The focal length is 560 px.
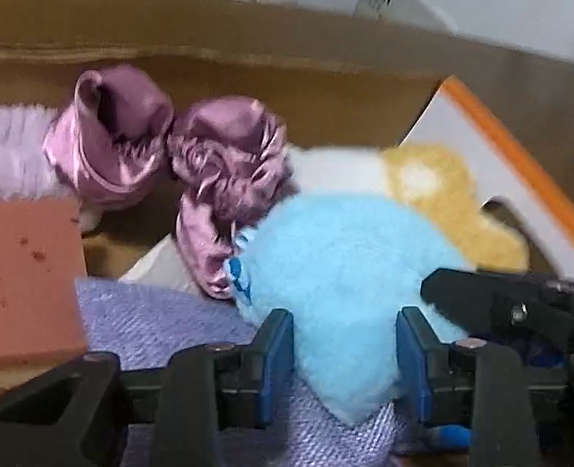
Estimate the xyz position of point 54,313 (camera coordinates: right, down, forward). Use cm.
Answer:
(-7.9, 2.8, 17.5)

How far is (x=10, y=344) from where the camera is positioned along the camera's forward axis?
0.528 ft

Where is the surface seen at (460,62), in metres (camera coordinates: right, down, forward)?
(0.179, -0.177, 0.539)

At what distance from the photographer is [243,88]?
0.880 feet

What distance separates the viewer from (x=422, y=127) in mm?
321

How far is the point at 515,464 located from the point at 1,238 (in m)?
0.186

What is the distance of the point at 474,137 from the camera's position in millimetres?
287

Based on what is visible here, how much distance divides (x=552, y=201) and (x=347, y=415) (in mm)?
154

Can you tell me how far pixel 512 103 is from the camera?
498mm

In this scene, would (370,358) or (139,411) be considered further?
(370,358)

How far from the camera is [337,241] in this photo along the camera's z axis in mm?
171

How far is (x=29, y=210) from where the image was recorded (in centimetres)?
20.1

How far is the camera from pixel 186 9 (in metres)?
0.444

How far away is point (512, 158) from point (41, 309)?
0.226 metres

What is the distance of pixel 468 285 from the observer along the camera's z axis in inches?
5.73

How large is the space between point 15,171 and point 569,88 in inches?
24.25

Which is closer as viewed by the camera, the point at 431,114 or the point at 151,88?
the point at 151,88

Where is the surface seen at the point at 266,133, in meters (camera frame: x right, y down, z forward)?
(-0.008, -0.039, 0.213)

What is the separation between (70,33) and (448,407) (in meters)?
0.376

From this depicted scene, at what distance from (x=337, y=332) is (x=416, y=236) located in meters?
0.043

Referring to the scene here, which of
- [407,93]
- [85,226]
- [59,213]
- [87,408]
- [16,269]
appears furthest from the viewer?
[407,93]

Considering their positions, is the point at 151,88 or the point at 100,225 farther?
the point at 100,225

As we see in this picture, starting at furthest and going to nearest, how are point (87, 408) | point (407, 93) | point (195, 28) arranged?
point (195, 28) → point (407, 93) → point (87, 408)
